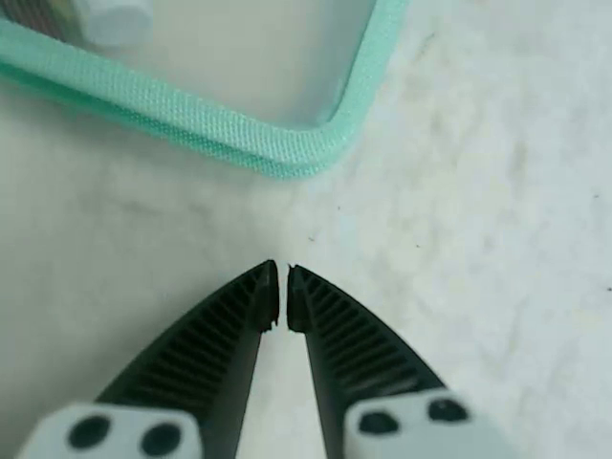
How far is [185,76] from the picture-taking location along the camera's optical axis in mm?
167

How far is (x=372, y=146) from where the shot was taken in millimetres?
184

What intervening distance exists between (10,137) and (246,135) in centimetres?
8.6

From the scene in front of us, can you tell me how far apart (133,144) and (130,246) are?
39 millimetres

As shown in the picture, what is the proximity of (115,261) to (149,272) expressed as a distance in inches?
0.51

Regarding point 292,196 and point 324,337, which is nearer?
point 324,337

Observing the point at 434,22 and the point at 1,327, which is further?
the point at 434,22

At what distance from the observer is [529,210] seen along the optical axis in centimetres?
19.4

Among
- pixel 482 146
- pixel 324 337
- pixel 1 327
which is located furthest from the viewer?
pixel 482 146

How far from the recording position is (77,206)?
0.161 m

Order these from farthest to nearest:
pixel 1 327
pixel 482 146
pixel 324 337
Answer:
pixel 482 146, pixel 1 327, pixel 324 337

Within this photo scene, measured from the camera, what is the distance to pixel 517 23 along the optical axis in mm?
200

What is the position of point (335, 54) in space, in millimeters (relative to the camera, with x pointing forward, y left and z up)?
(178, -8, 72)

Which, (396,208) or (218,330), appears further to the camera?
(396,208)

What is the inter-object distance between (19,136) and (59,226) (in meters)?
0.037

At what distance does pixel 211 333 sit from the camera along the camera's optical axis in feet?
0.358

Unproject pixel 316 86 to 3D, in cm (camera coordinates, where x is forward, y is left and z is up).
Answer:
(17.6, 0.0, 5.8)

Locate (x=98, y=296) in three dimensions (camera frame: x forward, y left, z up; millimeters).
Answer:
(159, 80, -25)

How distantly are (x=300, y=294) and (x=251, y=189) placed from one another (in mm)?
61

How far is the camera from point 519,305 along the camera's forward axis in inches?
7.46

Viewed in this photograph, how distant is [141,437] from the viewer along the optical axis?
0.074 metres

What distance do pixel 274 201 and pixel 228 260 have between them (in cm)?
3.0

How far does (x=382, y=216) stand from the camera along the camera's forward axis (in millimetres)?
182
